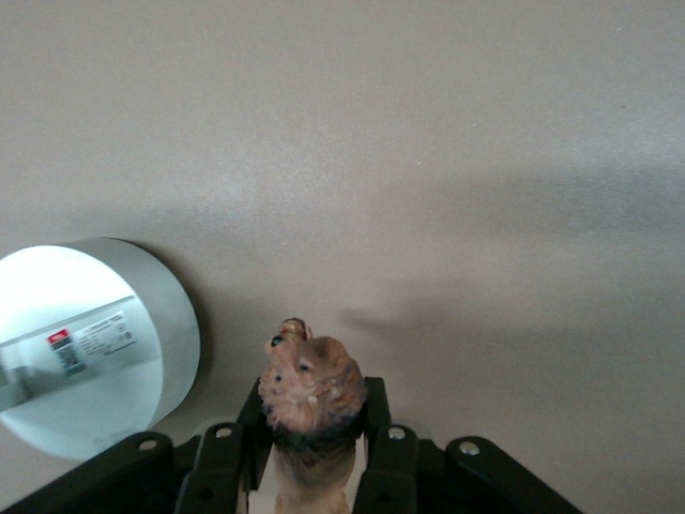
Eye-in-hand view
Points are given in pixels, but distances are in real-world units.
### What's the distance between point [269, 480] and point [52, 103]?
0.247 meters

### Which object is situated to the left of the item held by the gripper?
A white, round object with a printed label is to its left.

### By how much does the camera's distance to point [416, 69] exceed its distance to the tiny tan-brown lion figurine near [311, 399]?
0.082 meters

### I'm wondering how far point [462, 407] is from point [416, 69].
0.170 meters

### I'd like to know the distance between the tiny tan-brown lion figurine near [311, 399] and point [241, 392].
0.140 meters

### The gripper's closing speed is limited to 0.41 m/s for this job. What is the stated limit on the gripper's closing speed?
The closing speed is limited to 0.41 m/s.

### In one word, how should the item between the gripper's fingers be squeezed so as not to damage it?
Gently

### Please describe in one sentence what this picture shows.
A black gripper holds a small brown animal figurine in front of a plain greyish-beige surface, with a white, round object bearing a label to the left.

